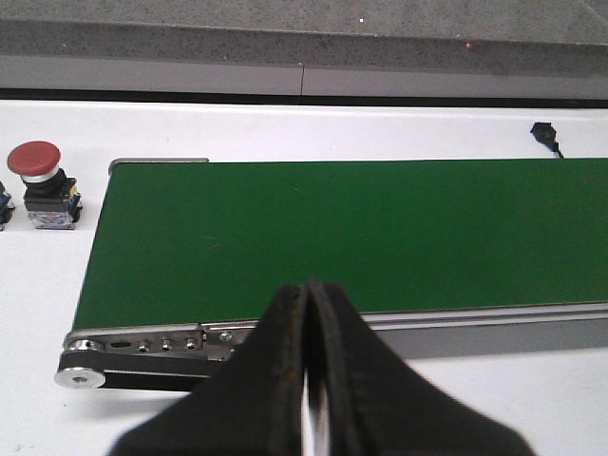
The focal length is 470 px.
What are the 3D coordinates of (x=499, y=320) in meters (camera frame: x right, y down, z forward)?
(0.135, 0.078, 0.328)

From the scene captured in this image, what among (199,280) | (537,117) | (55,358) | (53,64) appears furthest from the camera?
(537,117)

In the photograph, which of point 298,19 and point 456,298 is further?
point 298,19

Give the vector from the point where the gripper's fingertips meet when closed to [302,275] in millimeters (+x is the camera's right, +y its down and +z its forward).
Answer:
(-1, 14, 211)

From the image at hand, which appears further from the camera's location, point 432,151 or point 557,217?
point 432,151

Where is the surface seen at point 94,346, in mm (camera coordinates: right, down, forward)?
(-125, 82, 280)

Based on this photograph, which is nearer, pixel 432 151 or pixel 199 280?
pixel 199 280

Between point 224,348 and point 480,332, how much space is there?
21.2 centimetres

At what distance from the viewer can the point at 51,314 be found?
36.5cm

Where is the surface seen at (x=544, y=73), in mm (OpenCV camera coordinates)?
(292, -164, 575)

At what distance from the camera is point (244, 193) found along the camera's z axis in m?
0.376

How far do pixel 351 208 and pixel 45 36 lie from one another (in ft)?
1.212

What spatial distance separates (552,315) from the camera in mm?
330

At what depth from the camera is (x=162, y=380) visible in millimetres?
294

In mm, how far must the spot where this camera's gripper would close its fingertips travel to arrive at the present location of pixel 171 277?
220

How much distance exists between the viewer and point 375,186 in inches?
15.51

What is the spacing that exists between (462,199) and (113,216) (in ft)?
0.908

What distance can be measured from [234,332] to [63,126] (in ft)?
1.136

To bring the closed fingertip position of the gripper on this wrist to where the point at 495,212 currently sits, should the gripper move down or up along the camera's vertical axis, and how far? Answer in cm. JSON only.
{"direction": "up", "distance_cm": 3.0}

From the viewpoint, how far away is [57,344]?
0.350 meters

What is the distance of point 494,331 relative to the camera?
0.389 meters

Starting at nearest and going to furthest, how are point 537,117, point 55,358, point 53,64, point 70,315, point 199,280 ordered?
point 199,280 < point 55,358 < point 70,315 < point 53,64 < point 537,117

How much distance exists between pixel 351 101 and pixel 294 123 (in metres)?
0.085

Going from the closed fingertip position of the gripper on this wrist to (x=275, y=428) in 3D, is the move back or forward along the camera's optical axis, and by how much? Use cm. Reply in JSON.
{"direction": "back", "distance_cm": 6.1}

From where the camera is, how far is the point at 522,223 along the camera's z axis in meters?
0.378

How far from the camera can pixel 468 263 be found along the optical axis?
0.346 meters

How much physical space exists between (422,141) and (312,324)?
1.564ft
